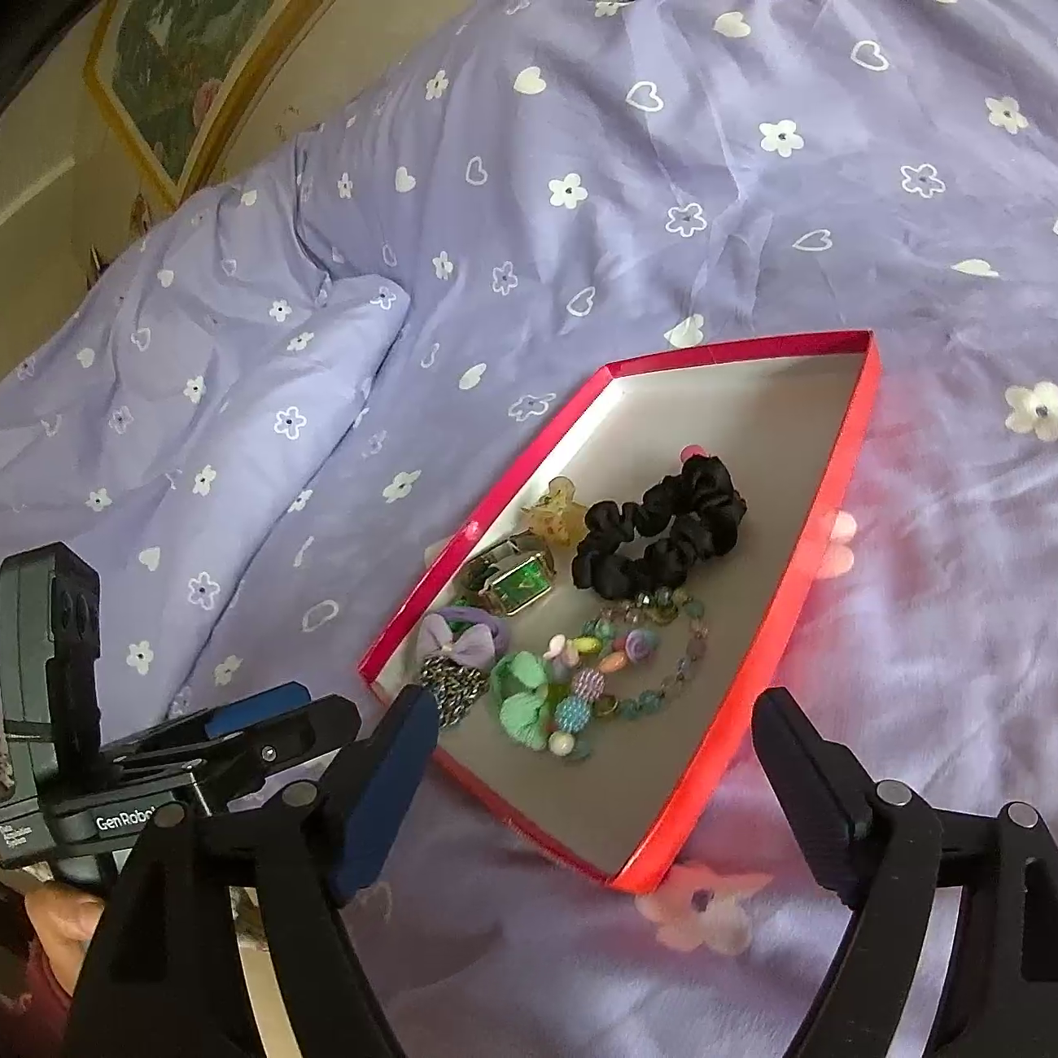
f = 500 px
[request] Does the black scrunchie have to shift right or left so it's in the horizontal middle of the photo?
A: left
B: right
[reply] A: left
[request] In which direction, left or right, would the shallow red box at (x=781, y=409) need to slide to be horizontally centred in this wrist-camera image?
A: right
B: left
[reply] B: left
